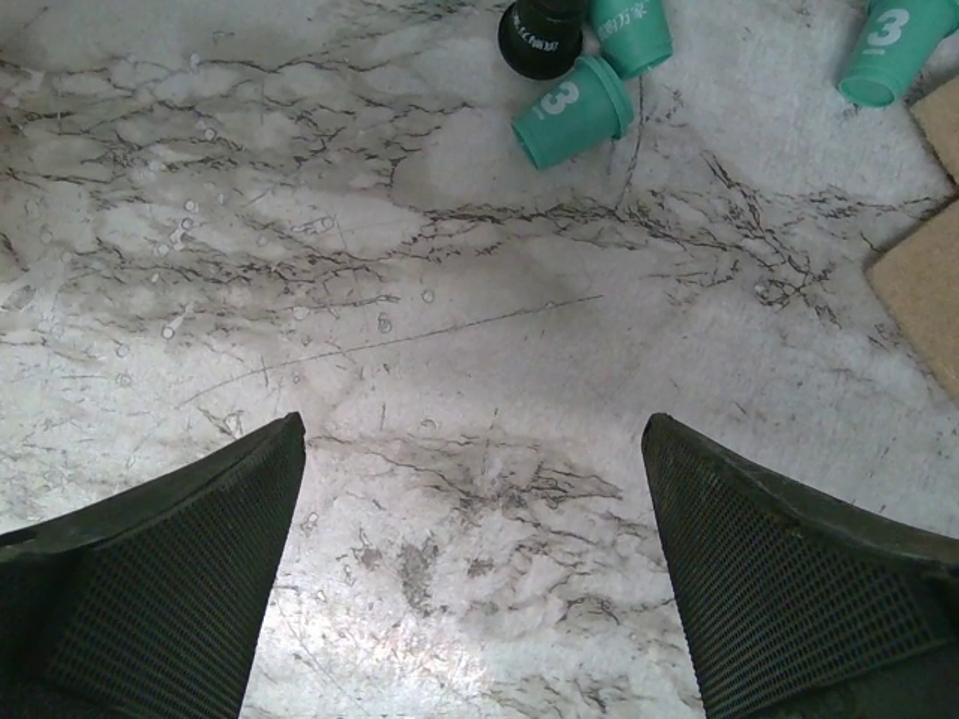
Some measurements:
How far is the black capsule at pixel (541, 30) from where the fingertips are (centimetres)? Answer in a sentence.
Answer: That's about 17.0 cm.
